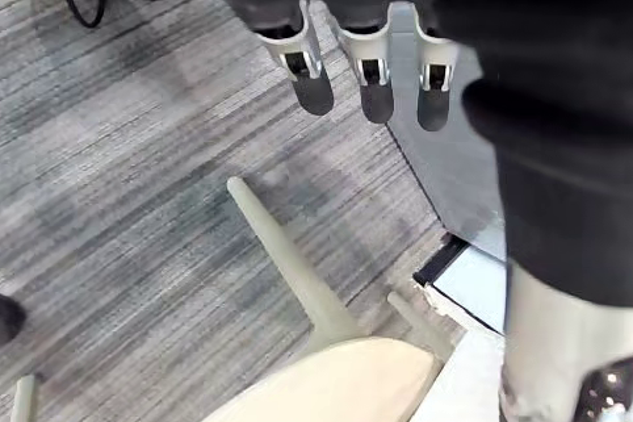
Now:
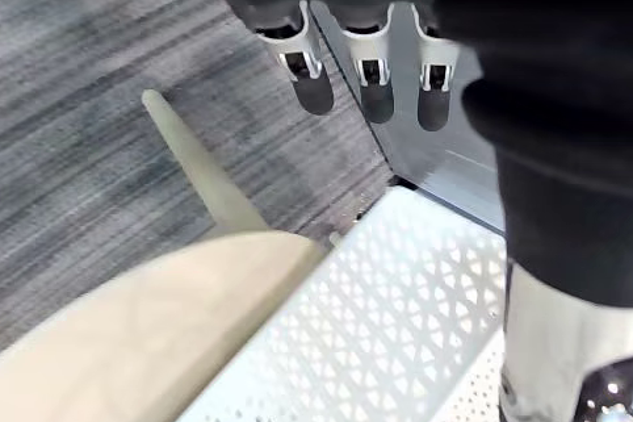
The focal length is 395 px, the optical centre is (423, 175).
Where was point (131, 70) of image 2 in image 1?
[218, 161]
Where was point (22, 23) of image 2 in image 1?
[129, 131]
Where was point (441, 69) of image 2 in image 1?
on the gripper
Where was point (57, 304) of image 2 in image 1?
[150, 376]
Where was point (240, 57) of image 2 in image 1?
[309, 139]
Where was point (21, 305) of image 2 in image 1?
[120, 379]
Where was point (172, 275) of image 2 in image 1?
[288, 388]
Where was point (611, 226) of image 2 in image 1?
on the gripper
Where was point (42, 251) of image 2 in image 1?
[140, 328]
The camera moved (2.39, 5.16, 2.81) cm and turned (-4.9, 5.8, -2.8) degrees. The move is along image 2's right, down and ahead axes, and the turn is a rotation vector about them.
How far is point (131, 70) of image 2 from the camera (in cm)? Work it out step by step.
In image 1: (218, 161)
Lens distortion: small
Without the rotation = (218, 161) rotated by (4.9, -5.8, 2.8) degrees = (164, 113)
Shift in y = 113 − 70 = 43 px
Pixels from centre = 113 − 175 = -62 px
Depth = (focal length × move down − pixels from centre × move ahead) ÷ shift = (395 × 5.16 − (-62) × 2.81) ÷ 43 = (2038.2 − (-174.22)) ÷ 43 = 2212.42 ÷ 43 = 51.5 cm
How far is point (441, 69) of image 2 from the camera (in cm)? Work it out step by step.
In image 1: it moves with the camera, so can't triangulate
Depth by eye ≈ 14.9 cm
